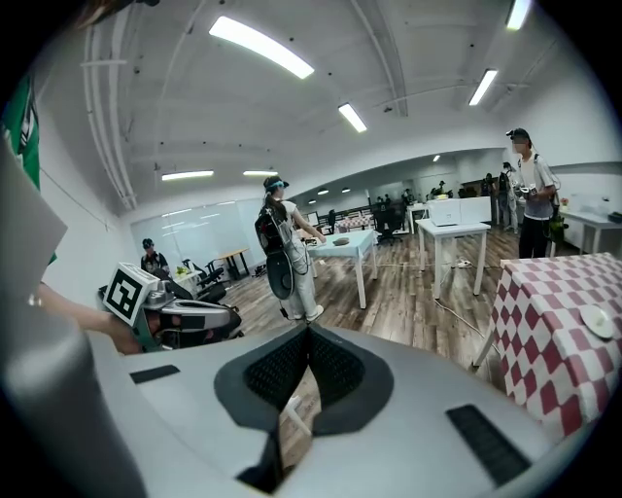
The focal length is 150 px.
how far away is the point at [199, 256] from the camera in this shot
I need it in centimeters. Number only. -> 356.6
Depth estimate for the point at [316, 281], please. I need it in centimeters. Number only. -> 253.5
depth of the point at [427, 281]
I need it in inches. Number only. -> 62.5
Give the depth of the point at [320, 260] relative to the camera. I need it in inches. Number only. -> 136.8
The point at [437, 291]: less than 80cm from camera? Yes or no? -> no
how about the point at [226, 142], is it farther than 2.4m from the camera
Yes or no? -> yes
